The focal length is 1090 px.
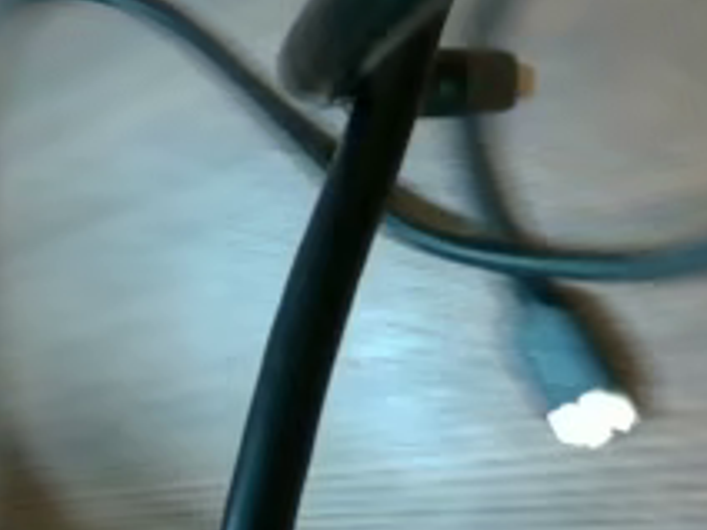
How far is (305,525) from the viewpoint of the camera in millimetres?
251

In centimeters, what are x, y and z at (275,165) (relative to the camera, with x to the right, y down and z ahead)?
(-1.9, -2.4, 26.0)

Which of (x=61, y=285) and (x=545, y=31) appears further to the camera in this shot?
(x=61, y=285)

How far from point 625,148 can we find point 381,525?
95 mm

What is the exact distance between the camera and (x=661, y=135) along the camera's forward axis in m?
0.21

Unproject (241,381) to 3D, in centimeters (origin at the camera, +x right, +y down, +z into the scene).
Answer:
(-2.8, 2.9, 26.4)

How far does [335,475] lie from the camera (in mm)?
247

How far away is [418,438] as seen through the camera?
234 mm

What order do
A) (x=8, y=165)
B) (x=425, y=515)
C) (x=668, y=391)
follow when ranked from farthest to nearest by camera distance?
1. (x=8, y=165)
2. (x=425, y=515)
3. (x=668, y=391)

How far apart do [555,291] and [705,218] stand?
0.102ft

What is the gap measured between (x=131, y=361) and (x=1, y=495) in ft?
0.24

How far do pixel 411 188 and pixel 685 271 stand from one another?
0.06 metres

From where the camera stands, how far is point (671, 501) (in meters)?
0.20

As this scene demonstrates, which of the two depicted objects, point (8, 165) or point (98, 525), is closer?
point (98, 525)

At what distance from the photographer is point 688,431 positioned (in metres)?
0.20

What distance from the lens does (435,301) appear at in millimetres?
234

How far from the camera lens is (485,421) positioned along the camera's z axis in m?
0.23

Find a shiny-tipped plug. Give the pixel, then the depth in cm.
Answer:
(578, 385), 20.8 cm
